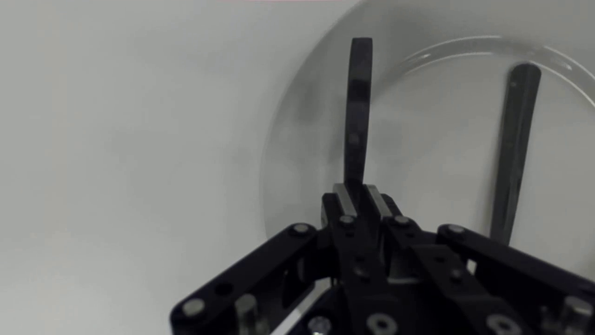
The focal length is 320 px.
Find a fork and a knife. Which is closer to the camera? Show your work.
Fork: pixel (512, 153), depth ≈ 19.3 cm
Knife: pixel (358, 111), depth ≈ 16.8 cm
Comparison: 16.8 < 19.3
Closer to the camera: knife
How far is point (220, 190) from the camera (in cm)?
22.0
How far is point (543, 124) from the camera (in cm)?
19.1
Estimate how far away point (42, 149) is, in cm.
22.9
